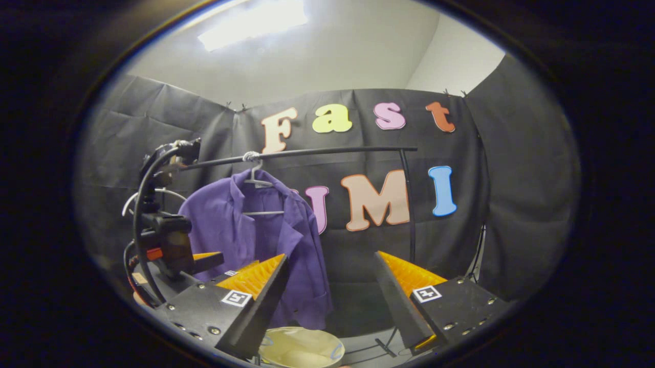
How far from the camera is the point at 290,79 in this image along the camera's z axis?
166.7 cm

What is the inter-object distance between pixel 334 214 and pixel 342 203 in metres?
0.07

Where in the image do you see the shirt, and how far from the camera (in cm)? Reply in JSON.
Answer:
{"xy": [240, 230], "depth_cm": 33.1}

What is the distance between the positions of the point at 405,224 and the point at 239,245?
2.445ft

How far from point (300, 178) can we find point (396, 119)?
71.9 centimetres

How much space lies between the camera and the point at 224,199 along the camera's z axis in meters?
0.33

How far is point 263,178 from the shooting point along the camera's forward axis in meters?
0.45

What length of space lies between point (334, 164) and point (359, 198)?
0.780 ft

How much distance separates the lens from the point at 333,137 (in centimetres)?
89.5

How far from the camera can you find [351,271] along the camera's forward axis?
0.74m

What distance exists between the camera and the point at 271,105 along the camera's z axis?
3.385 feet

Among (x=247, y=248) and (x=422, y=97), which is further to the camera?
(x=422, y=97)

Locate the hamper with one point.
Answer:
(302, 347)

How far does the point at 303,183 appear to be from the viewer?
85.2 centimetres

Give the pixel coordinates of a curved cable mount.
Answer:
(138,206)

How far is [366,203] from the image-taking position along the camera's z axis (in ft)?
2.57

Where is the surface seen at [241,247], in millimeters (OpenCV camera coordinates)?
(-212, 163, 328)

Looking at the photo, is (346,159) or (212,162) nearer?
(212,162)

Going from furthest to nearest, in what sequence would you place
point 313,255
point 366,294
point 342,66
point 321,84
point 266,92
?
1. point 321,84
2. point 342,66
3. point 266,92
4. point 366,294
5. point 313,255

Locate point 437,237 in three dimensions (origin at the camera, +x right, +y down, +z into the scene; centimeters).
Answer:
(59.3, 31.0, 71.2)
